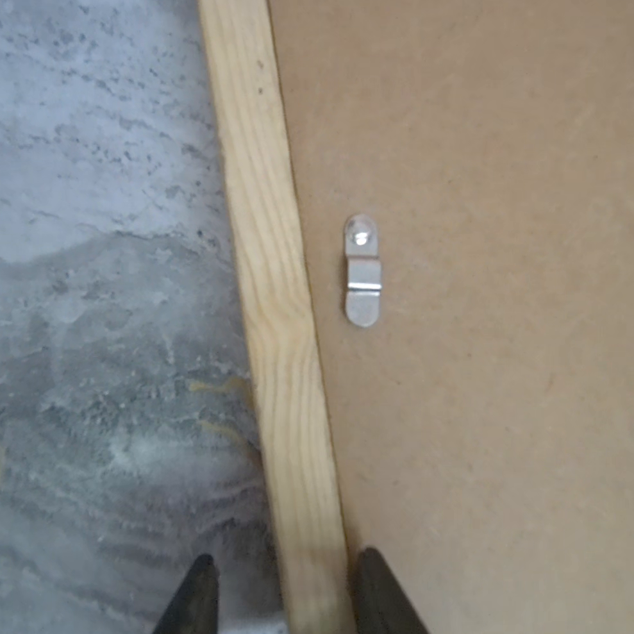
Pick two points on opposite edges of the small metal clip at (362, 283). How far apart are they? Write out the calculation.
Physical size ≈ 2.6 cm
Edge pixels: (362, 214), (363, 327)
Size in pixels = √((363 − 362)² + (327 − 214)²) = 113 px
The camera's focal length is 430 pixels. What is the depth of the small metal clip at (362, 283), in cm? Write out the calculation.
Distance = focal length × physical size / size in pixels = 430 × 2.6 / 113 = 9.9 cm
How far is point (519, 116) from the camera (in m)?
0.110
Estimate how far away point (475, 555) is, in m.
0.108
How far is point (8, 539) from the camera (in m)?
0.102
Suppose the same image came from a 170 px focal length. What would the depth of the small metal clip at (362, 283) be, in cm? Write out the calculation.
Distance = focal length × physical size / size in pixels = 170 × 2.6 / 113 = 3.9 cm
